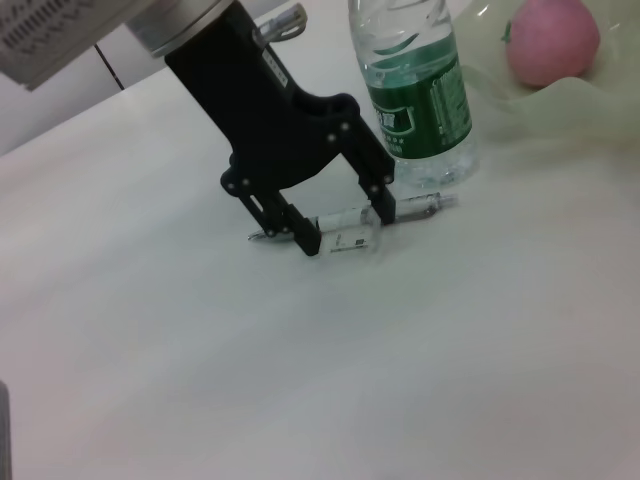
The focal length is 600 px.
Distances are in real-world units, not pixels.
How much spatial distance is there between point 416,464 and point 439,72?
221 millimetres

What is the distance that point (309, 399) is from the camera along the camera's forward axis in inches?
12.65

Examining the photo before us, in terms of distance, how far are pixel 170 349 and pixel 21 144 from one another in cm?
54.4

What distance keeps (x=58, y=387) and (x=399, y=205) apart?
25.3 cm

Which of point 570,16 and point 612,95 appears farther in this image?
point 570,16

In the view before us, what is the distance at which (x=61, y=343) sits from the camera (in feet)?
1.41

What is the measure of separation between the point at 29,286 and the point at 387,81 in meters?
0.34

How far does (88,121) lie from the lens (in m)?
0.75

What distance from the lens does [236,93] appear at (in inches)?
11.99

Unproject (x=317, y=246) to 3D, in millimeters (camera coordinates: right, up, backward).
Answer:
(-6, -3, -406)

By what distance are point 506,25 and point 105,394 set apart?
382 mm

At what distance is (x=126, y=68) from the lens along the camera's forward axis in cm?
82.5

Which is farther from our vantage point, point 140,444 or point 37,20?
point 140,444

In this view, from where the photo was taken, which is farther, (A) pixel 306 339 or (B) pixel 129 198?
(B) pixel 129 198

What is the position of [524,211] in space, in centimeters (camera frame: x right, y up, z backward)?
(12.1, 1.8, -37.3)

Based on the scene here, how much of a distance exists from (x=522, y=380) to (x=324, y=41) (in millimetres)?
503

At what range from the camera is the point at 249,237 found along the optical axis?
446 mm

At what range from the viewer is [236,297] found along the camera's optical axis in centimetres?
40.4

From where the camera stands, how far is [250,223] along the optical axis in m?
0.46

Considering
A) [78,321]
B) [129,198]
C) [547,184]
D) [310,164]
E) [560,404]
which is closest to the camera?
[560,404]

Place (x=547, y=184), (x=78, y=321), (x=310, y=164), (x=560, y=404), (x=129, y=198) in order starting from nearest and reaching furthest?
(x=560, y=404), (x=310, y=164), (x=547, y=184), (x=78, y=321), (x=129, y=198)

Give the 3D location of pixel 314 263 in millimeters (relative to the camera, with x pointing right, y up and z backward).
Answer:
(-8, -15, -402)

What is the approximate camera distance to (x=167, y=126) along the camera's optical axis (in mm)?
656
